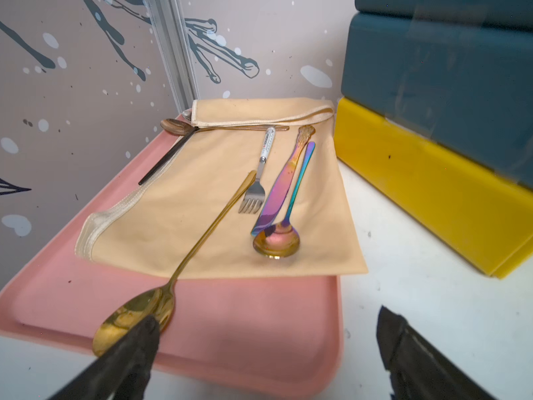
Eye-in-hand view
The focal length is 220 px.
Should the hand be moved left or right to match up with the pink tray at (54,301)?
left
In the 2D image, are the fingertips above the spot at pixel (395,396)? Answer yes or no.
Yes
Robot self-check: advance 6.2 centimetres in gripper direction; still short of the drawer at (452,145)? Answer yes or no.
Yes
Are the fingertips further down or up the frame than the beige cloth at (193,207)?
Down
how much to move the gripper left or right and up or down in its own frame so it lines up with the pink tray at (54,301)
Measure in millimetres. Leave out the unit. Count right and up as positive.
-171, -63
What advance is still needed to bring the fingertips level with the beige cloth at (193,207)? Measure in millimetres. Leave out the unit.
150
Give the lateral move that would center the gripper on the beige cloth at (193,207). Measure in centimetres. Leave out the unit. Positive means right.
-8.2
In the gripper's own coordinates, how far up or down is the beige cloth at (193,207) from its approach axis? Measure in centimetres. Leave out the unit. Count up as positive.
-3.3
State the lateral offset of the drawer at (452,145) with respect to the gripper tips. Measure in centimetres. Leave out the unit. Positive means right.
13.3
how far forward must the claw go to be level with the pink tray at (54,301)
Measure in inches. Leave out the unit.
2.4
